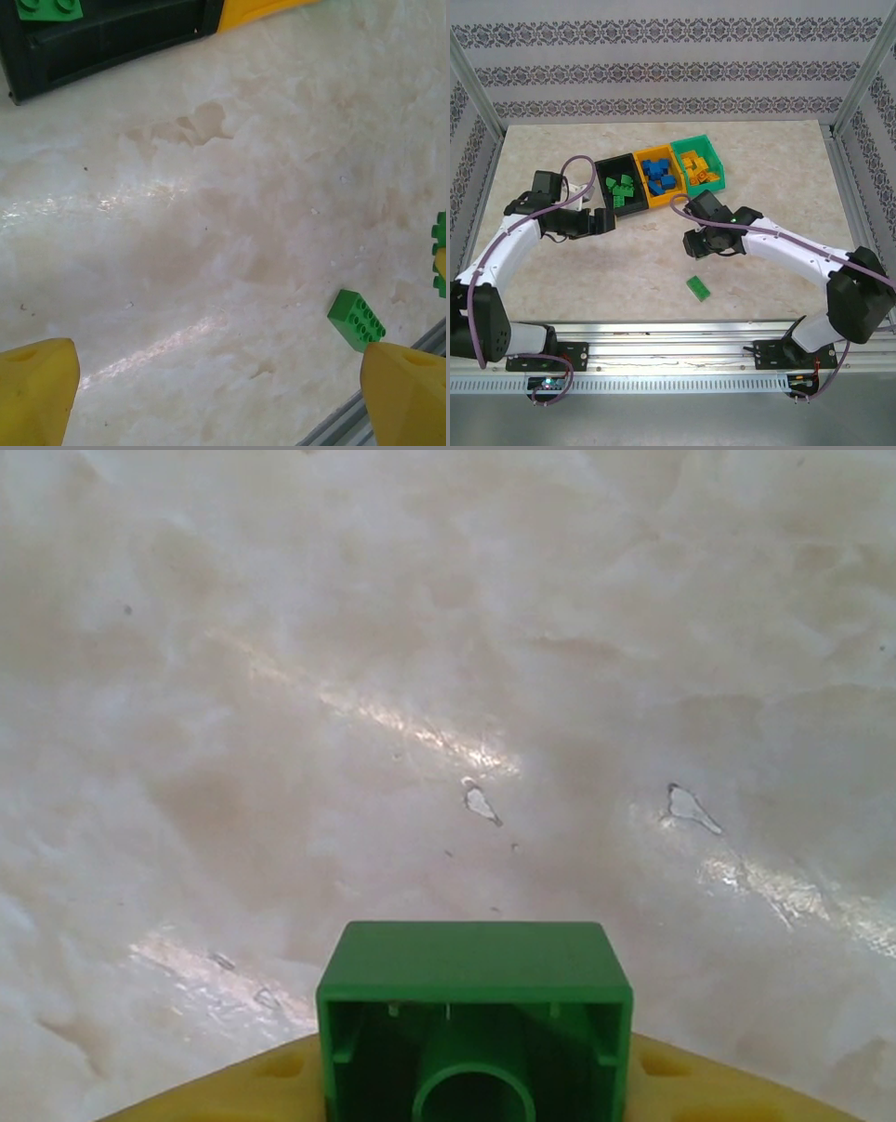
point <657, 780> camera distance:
17.8 centimeters
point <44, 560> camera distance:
20.5 centimeters
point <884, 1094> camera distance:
16.9 centimeters
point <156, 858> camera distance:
20.0 centimeters
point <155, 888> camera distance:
20.0 centimeters
